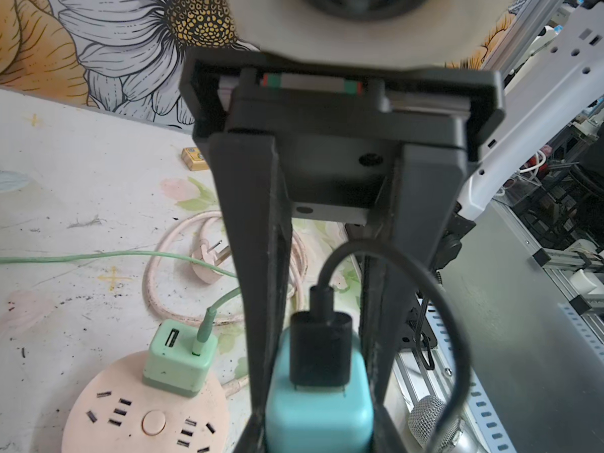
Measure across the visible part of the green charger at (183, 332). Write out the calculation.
True span ≈ 4.0 cm
Edge pixels: (160, 324), (217, 345)
Apparent span = √((217 − 160)² + (345 − 324)²) = 61 px
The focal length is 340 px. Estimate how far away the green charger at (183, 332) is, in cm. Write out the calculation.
Depth = focal length × true span / apparent span = 340 × 4.0 / 61 = 22.3 cm
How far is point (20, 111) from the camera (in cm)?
39.3
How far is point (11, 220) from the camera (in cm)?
30.8
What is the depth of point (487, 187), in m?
0.350
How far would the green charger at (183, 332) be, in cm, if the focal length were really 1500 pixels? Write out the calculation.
Depth = focal length × true span / apparent span = 1500 × 4.0 / 61 = 98.4 cm
